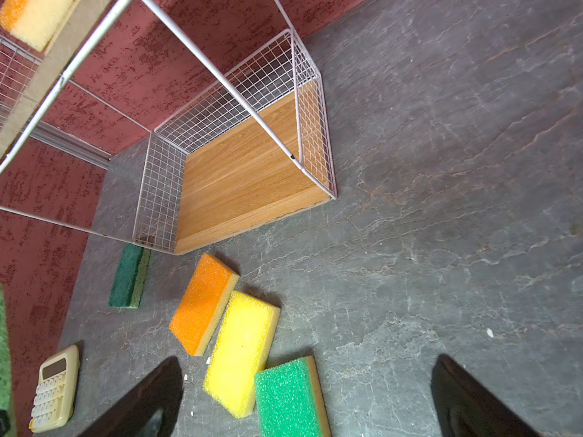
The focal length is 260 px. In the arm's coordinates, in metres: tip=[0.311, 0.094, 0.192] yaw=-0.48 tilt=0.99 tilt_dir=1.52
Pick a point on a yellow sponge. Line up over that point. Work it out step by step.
Yellow sponge: at (251, 317)
Where the gripper would land: (406, 353)
Gap right in the image ≈ -0.168 m
Gap up in the image ≈ 0.035 m
Image right, in the arm's axes = (cos(yaw), sin(yaw)) = (cos(-0.48), sin(-0.48)) = (0.887, -0.462)
Image up, in the arm's axes = (-sin(yaw), cos(yaw)) = (0.462, 0.887)
Move = gap right × image right + gap up × image up = -0.168 × (0.887, -0.462) + 0.035 × (0.462, 0.887) = (-0.133, 0.109) m
Target = tip + move = (0.311, 0.094) + (-0.133, 0.109) = (0.178, 0.203) m
Length of the move = √((-0.133)² + 0.109²) = 0.172 m
Already lined up (within 0.02 m)? 0.172 ≥ 0.02, so no
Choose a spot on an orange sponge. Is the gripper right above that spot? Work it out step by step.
Orange sponge: at (195, 320)
Where the gripper would land: (406, 353)
Gap right in the image ≈ -0.271 m
Gap up in the image ≈ 0.036 m
Image right, in the arm's axes = (cos(yaw), sin(yaw)) = (cos(-0.48), sin(-0.48)) = (0.887, -0.462)
Image up, in the arm's axes = (-sin(yaw), cos(yaw)) = (0.462, 0.887)
Move = gap right × image right + gap up × image up = -0.271 × (0.887, -0.462) + 0.036 × (0.462, 0.887) = (-0.224, 0.157) m
Target = tip + move = (0.311, 0.094) + (-0.224, 0.157) = (0.087, 0.251) m
Length of the move = √((-0.224)² + 0.157²) = 0.274 m
Lined up (within 0.02 m)? 0.274 ≥ 0.02, so no
